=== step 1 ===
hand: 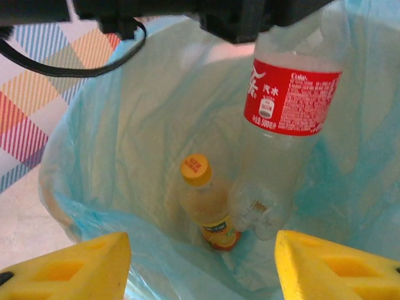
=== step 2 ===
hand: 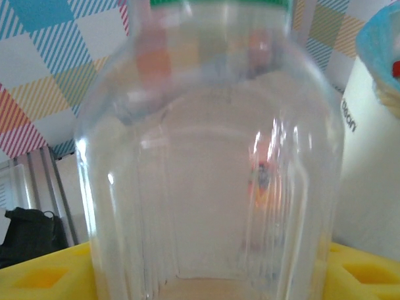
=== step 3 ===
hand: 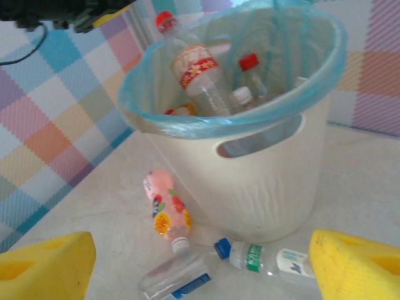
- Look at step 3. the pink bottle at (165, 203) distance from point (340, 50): 14.4 in
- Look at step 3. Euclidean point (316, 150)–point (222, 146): 5.1 in
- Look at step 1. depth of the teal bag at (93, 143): 7.0 in
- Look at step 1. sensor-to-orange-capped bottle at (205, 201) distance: 10.7 in
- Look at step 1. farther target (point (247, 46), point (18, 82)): point (18, 82)
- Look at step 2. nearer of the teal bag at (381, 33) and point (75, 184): the teal bag at (381, 33)
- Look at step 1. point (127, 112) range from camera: 8.9 in
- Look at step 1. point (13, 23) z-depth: 3.5 in
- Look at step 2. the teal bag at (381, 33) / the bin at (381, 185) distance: 6.3 in
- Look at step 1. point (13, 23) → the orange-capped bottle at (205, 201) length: 8.7 in
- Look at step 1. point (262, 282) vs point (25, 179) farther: point (25, 179)
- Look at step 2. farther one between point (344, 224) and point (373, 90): point (344, 224)
